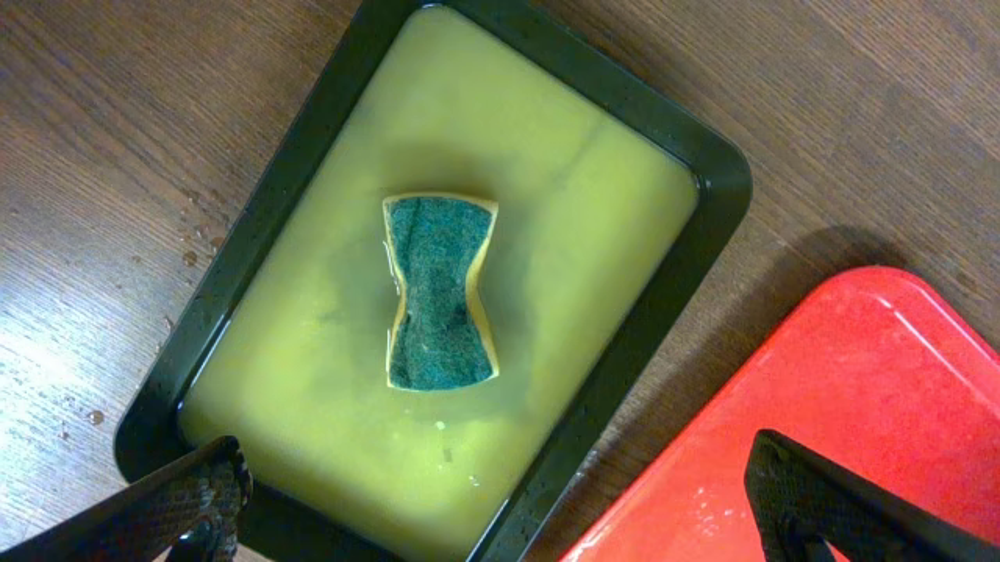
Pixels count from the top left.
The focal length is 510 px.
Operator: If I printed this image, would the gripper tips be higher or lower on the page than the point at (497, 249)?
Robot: Lower.
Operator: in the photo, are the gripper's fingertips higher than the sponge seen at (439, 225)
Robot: Nope.
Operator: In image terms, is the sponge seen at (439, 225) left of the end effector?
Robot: Yep.
